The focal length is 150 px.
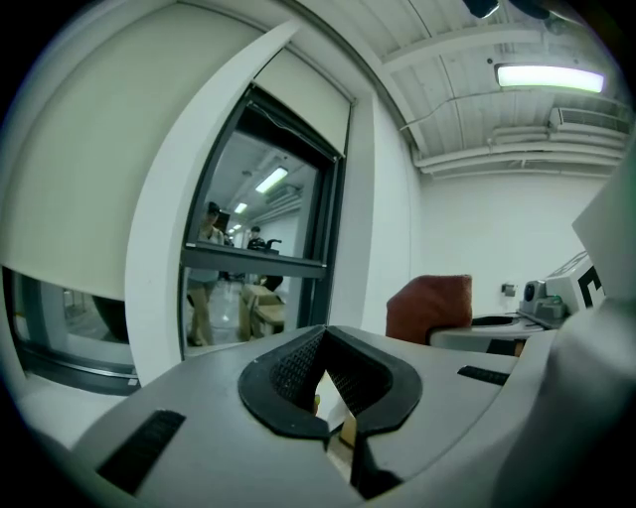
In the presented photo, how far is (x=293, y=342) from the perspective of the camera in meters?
0.079

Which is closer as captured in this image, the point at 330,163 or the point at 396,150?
the point at 330,163

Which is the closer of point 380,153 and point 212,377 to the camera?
point 212,377

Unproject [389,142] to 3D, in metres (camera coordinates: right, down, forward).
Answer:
(0.569, -0.935, 1.021)

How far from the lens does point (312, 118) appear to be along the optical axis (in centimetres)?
70.8

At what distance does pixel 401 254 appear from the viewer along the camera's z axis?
3.653 ft

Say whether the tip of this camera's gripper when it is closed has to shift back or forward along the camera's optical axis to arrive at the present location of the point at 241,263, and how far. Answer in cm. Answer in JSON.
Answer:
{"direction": "forward", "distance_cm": 49.7}

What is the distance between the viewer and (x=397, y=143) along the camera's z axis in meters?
1.196

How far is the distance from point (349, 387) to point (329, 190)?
1013 millimetres

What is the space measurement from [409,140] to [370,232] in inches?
75.17

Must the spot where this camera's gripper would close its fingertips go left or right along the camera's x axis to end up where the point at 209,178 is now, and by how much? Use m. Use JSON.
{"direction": "left", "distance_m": 0.439}

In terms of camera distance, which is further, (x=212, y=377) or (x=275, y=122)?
(x=275, y=122)

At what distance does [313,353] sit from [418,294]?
0.349ft

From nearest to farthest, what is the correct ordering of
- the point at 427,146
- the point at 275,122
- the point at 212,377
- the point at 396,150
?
the point at 212,377 → the point at 275,122 → the point at 396,150 → the point at 427,146

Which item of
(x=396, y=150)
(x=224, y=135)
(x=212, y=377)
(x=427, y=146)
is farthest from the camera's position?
(x=427, y=146)

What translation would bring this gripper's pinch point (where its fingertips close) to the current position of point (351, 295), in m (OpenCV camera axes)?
(0.158, 0.172, 0.684)

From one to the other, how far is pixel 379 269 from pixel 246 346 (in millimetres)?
847

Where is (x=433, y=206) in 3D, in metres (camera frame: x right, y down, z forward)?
(1.564, -0.656, 1.747)

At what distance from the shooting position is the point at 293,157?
97.2cm

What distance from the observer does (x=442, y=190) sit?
1682 mm

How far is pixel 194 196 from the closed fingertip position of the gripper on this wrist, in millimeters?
609

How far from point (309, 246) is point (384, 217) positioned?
514 millimetres

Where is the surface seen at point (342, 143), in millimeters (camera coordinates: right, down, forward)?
(155, -798, 931)

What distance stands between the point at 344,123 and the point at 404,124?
101.2 centimetres

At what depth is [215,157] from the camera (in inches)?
18.43

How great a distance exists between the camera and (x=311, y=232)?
3.332ft

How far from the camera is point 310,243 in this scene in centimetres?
100.7
